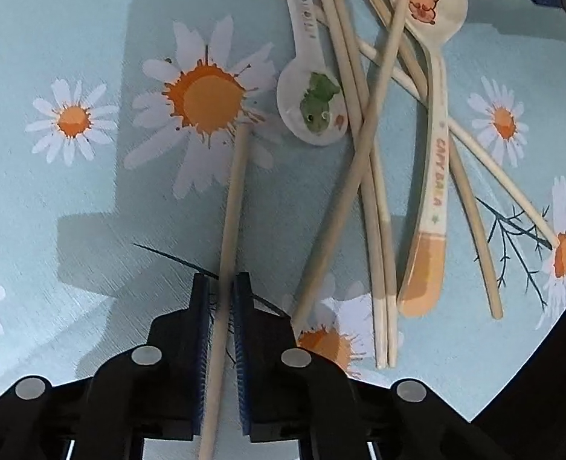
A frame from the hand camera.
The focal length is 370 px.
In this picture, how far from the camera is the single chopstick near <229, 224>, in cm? Estimated at 12.9 cm.
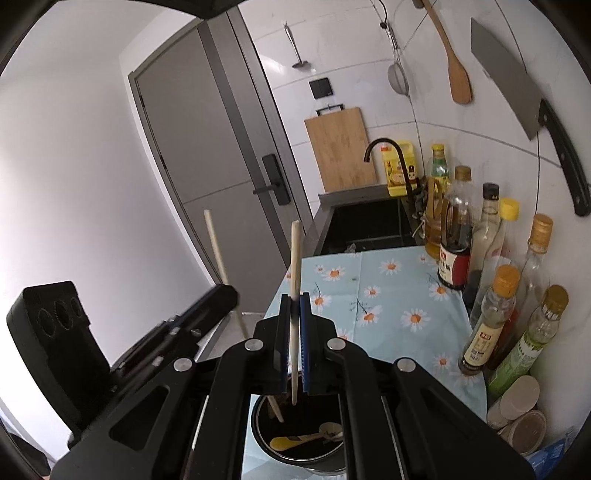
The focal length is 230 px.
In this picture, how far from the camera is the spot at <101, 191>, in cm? Estimated at 95.0 cm.
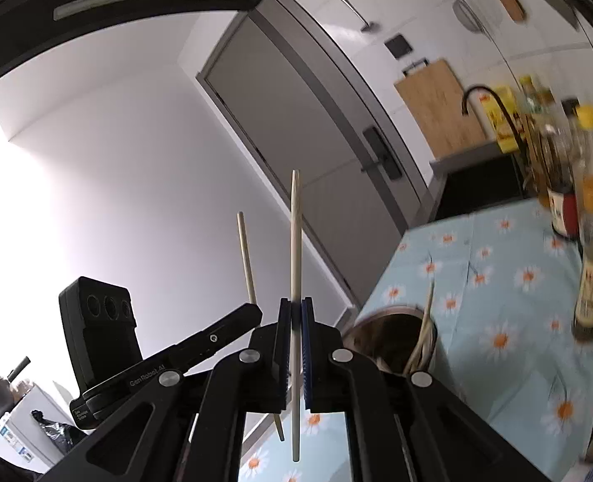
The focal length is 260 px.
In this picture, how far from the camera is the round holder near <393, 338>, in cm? Estimated at 24.4 cm.
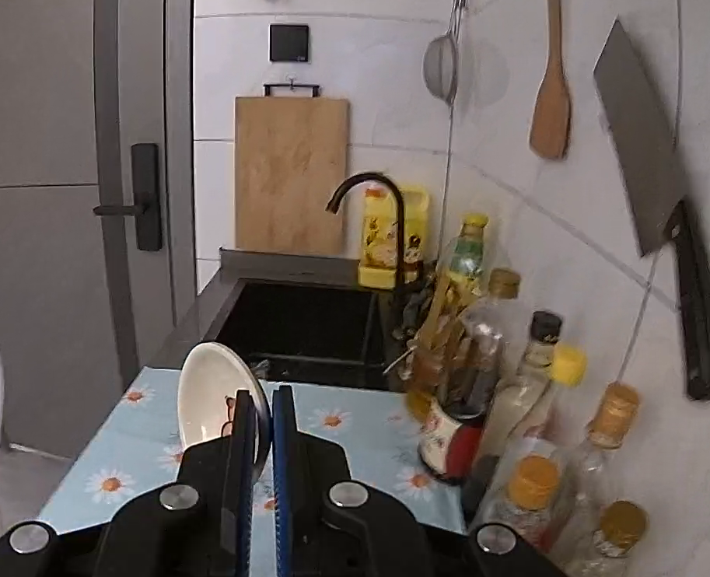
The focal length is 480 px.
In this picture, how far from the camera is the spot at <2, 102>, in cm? Estimated at 98.2 cm.
